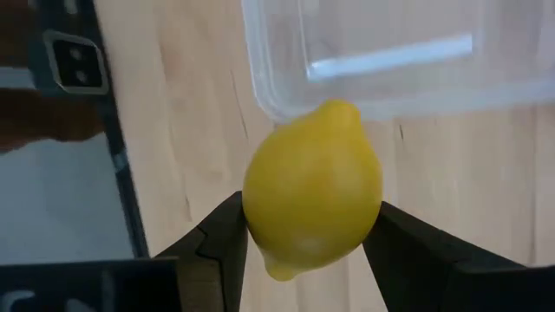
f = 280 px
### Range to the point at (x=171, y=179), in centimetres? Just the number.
26.8

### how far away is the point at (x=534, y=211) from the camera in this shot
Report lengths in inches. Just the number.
8.0

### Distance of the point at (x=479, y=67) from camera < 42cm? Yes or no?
yes

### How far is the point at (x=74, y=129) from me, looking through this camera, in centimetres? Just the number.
27.7

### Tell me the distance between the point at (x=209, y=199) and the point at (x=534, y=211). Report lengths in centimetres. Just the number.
25.7

